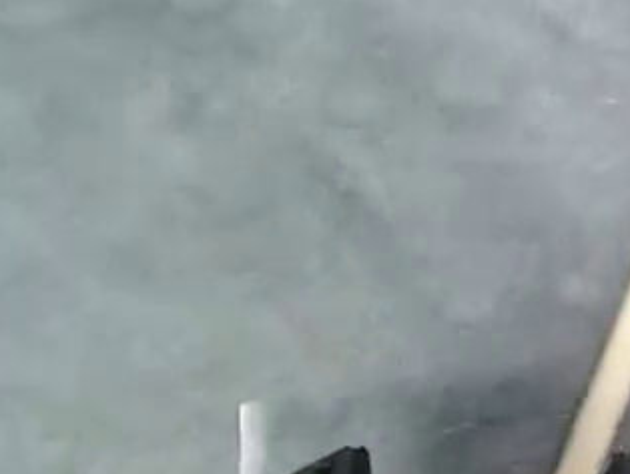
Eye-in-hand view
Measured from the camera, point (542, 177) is 140 mm away.
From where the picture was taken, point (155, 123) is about 142 mm away.
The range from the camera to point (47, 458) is 144 mm.
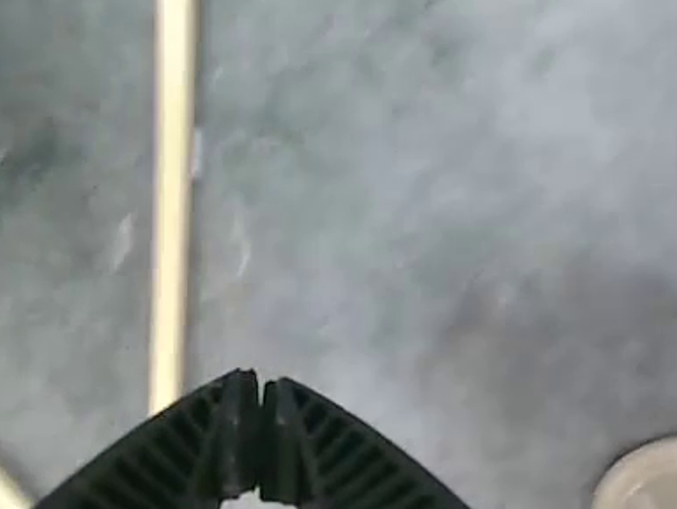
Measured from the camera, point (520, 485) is 200 mm away.
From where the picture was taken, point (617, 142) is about 172 mm away.
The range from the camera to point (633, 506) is 194 mm.
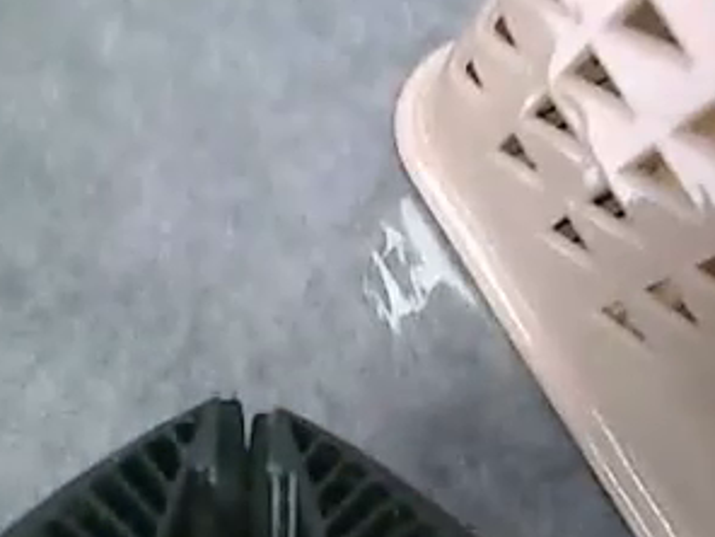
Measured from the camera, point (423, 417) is 199 mm away.
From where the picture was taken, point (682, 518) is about 188 mm away.
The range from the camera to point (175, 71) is 207 mm.
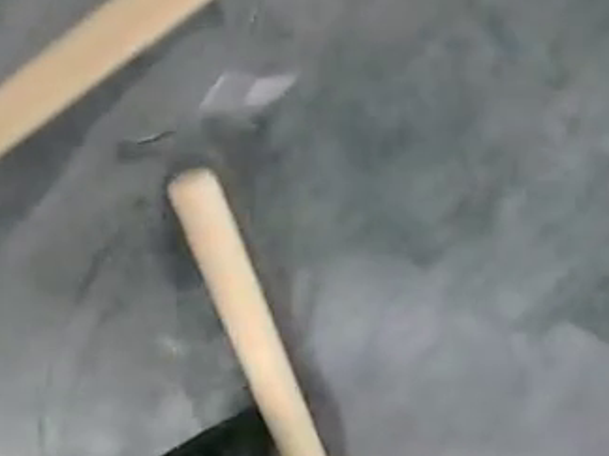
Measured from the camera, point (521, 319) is 104 mm away.
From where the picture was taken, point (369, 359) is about 108 mm away.
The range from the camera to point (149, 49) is 94 mm.
